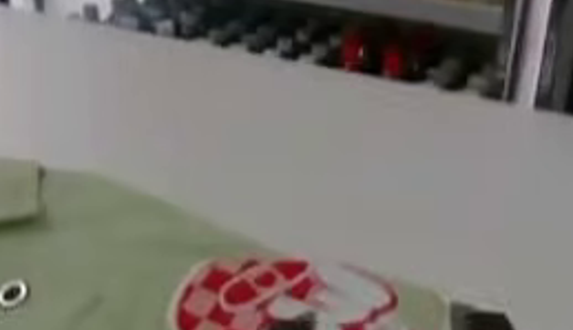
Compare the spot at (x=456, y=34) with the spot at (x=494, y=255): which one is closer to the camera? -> The spot at (x=494, y=255).
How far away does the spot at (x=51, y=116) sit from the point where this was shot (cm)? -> 57.1 centimeters.
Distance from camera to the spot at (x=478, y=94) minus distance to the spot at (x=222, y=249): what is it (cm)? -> 74.6 centimeters.
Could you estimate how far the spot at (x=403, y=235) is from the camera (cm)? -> 42.5 centimeters.
